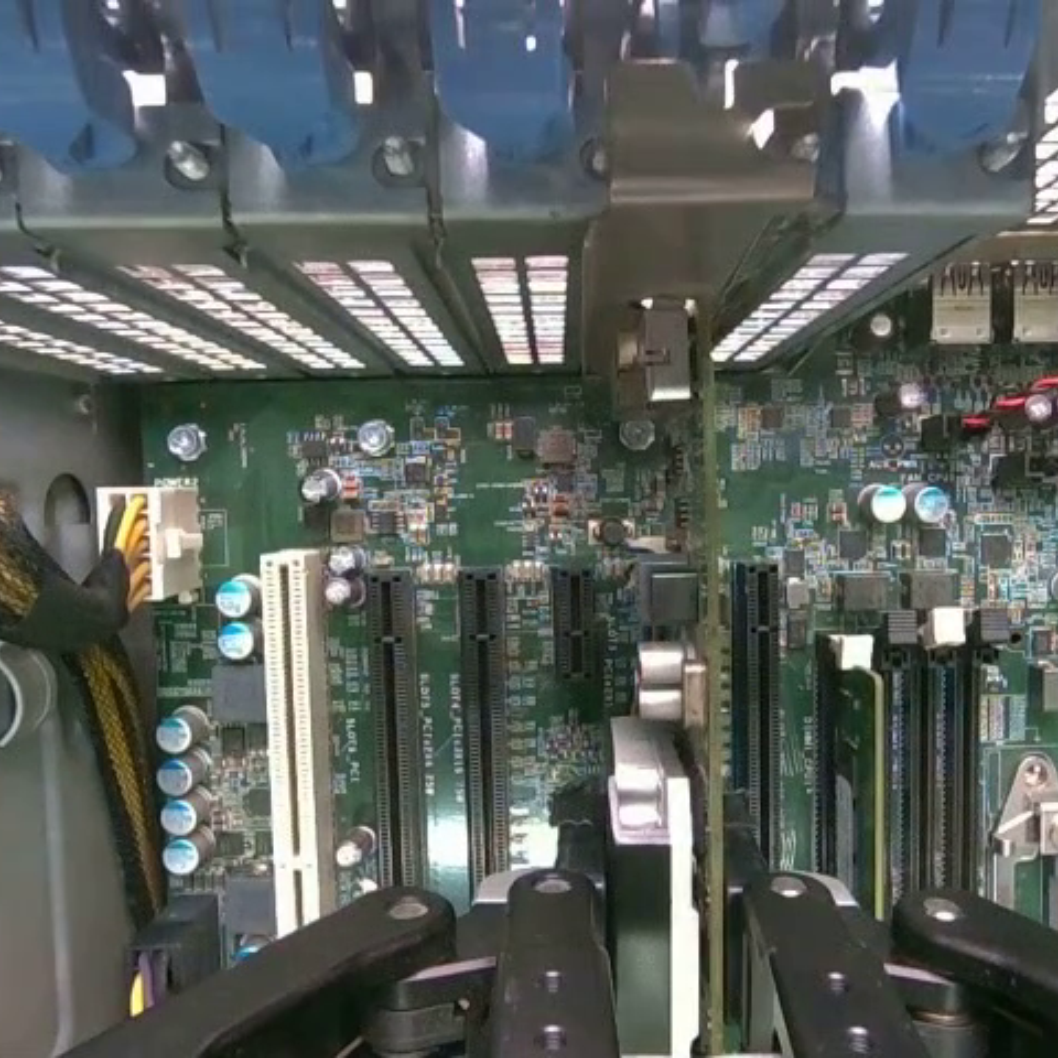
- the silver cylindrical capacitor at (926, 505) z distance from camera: 8 inches
